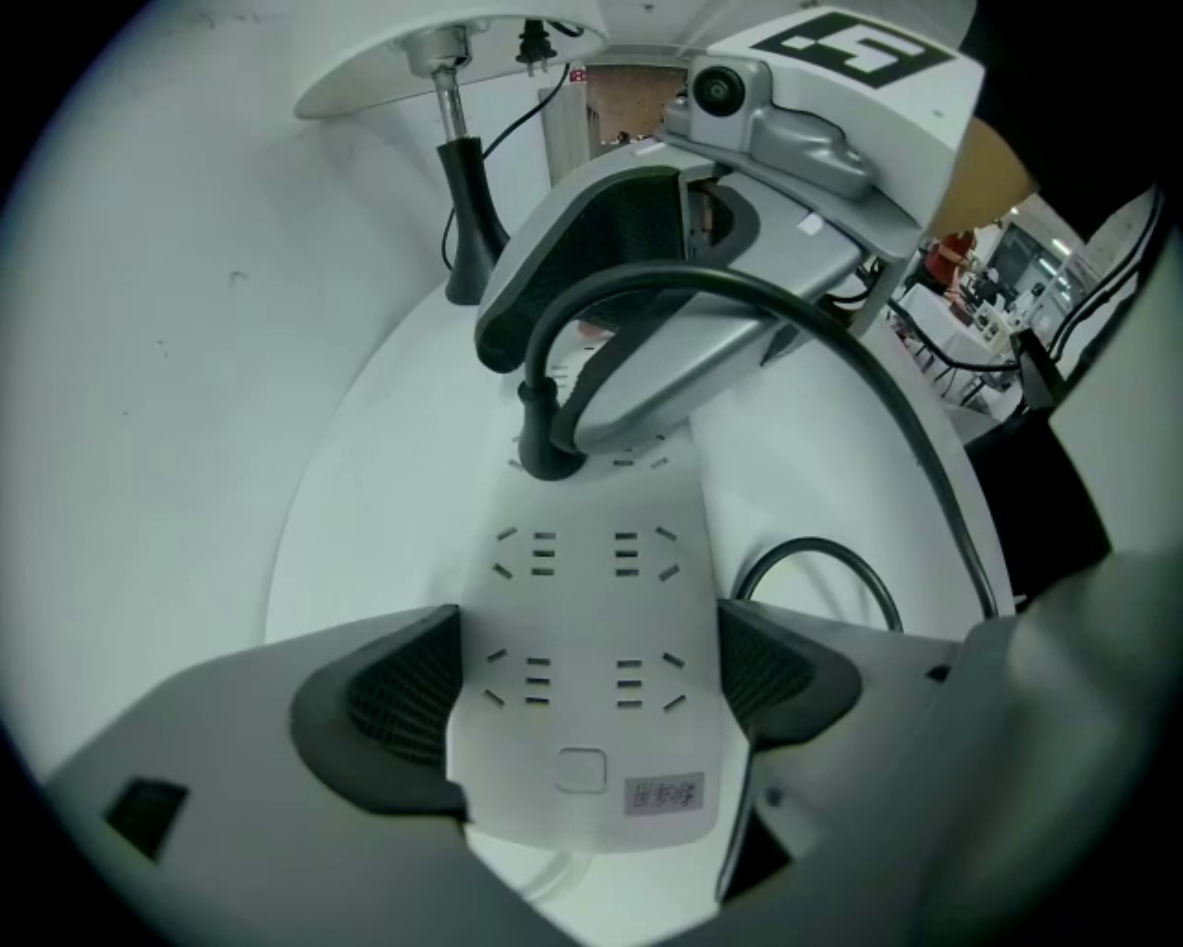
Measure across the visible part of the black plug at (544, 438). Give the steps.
Real size ~ 3.8 cm
Edge pixels: (521, 384), (561, 478)
Apparent size = sqrt((561 - 521)**2 + (478 - 384)**2) = 102 px
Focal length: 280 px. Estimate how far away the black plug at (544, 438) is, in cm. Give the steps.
Depth = focal length * real size / apparent size = 280 * 3.8 / 102 = 10.4 cm
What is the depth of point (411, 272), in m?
0.224
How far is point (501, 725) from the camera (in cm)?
7.4
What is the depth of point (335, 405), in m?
0.171
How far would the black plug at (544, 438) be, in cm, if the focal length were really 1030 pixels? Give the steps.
Depth = focal length * real size / apparent size = 1030 * 3.8 / 102 = 38.4 cm
